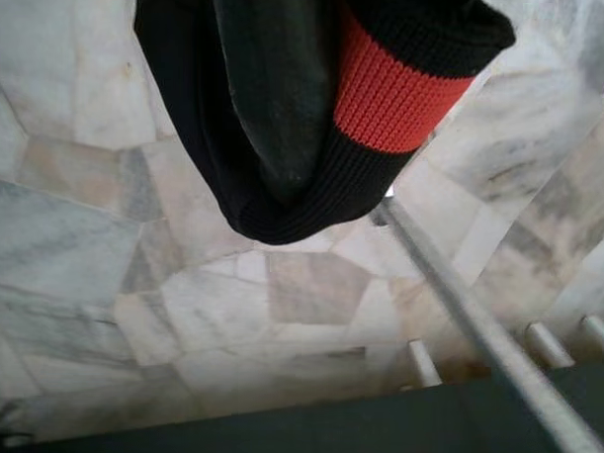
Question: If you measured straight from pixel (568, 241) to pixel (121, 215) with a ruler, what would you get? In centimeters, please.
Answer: 111.1

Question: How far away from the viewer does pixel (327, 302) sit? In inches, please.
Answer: 41.2

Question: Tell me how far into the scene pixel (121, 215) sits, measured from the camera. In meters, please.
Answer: 0.834

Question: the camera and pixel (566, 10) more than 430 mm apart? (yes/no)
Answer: yes

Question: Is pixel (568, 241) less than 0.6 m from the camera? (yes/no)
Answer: no

